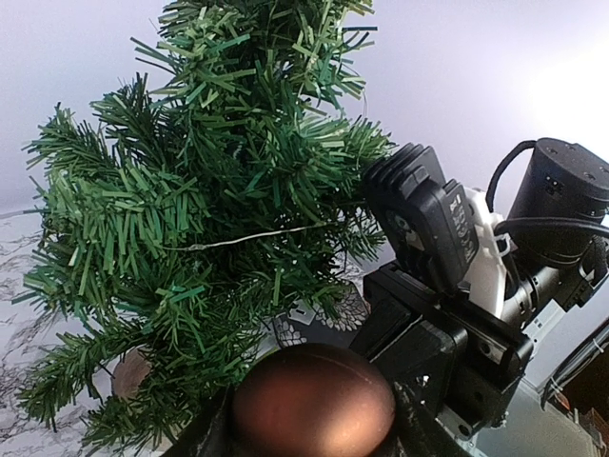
The glossy brown bauble at [314, 400] sits 6.7 centimeters from the camera.
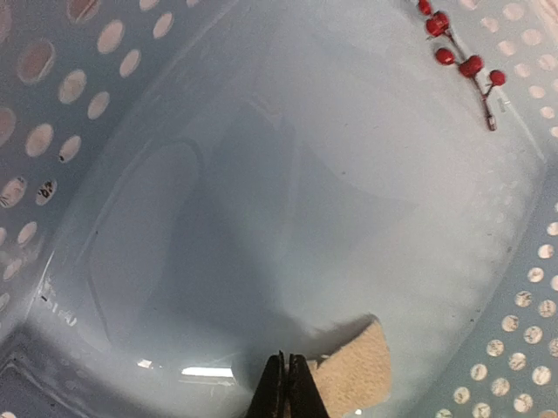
The tan scrap at [362, 370] sits 11.5 centimeters from the camera.
